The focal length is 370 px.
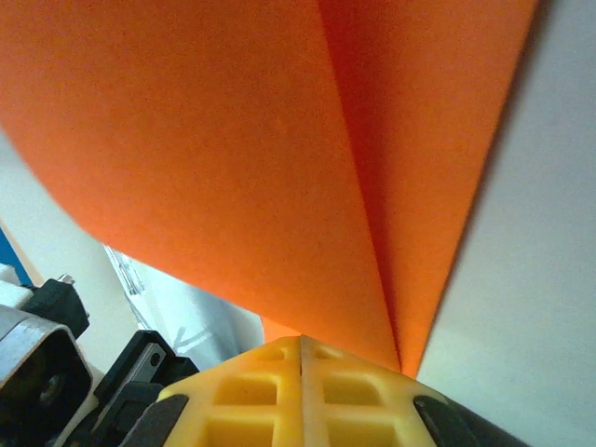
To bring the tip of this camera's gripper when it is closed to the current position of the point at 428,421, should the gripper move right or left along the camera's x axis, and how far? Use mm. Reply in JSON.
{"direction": "right", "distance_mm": 19}

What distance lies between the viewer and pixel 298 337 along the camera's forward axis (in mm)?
88

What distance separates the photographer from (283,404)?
2.40 inches

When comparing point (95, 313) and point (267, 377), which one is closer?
point (267, 377)

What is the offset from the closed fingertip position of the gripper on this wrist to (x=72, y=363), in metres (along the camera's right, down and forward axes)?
(-0.074, 0.012, 0.024)

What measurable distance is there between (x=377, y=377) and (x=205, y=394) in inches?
1.26

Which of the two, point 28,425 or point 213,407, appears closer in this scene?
point 213,407

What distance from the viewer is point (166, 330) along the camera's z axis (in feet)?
1.253

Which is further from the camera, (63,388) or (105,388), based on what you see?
(105,388)

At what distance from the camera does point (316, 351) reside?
8.2 cm

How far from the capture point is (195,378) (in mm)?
69

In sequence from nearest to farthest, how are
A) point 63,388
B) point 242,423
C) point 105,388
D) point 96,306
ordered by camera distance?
point 242,423 → point 63,388 → point 105,388 → point 96,306

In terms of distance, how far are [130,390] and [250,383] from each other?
104mm

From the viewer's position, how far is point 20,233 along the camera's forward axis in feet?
2.019

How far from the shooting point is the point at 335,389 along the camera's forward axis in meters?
0.072

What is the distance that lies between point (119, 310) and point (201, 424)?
75.8 centimetres

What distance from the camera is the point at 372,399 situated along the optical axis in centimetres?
7.1

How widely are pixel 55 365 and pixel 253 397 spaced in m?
0.075

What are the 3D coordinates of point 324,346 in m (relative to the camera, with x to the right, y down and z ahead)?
(0.006, 0.028, 0.083)

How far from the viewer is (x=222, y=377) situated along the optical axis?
7.0 cm

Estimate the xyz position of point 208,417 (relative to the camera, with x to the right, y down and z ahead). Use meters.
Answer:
(-0.014, 0.031, 0.058)

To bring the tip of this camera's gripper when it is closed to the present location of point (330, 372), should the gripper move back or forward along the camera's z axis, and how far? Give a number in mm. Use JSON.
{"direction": "back", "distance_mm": 22}

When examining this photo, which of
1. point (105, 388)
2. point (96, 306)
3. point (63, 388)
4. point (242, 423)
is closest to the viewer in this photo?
point (242, 423)

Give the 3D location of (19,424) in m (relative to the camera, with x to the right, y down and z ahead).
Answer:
(-0.079, 0.057, 0.104)

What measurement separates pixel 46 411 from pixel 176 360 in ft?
0.268

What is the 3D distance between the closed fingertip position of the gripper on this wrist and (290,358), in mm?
17
